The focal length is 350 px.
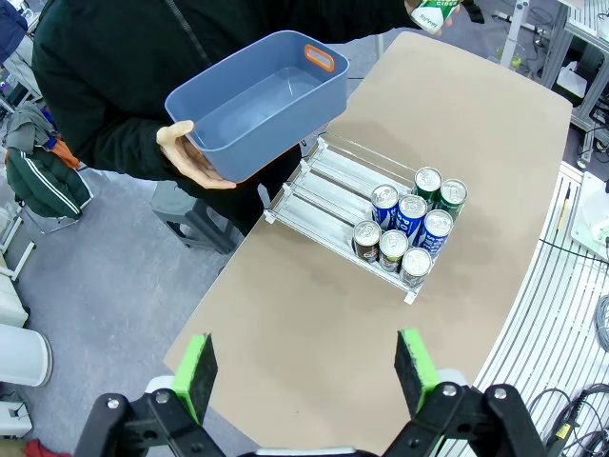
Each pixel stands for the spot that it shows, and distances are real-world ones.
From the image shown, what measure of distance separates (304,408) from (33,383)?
6.773ft

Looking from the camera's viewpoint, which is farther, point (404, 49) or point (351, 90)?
point (351, 90)

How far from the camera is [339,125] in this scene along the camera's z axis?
856 millimetres

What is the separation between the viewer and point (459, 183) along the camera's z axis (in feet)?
1.939

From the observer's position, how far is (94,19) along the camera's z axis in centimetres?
41.4

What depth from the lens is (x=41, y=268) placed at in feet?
6.534

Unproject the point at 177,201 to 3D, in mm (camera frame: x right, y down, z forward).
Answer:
(-575, -132, 1456)

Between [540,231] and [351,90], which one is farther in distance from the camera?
[351,90]

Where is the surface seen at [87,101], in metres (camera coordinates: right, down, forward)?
(-0.406, -0.240, 0.512)

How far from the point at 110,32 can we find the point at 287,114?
1.142ft

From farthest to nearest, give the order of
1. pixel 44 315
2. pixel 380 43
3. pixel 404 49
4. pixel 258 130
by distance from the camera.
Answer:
pixel 44 315
pixel 380 43
pixel 404 49
pixel 258 130

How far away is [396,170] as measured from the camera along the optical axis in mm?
777

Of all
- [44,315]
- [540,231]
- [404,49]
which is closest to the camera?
[540,231]

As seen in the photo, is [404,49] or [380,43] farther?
[380,43]

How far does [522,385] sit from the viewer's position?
66.0 cm

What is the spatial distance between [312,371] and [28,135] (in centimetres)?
195.7

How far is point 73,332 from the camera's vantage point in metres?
1.752

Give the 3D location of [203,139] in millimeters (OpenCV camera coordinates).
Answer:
(-185, -164, 582)

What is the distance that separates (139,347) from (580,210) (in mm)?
2045

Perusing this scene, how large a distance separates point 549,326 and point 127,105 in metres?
1.081

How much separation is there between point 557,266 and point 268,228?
76.4 cm

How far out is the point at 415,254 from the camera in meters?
0.576

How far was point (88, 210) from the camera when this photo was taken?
2.079 metres
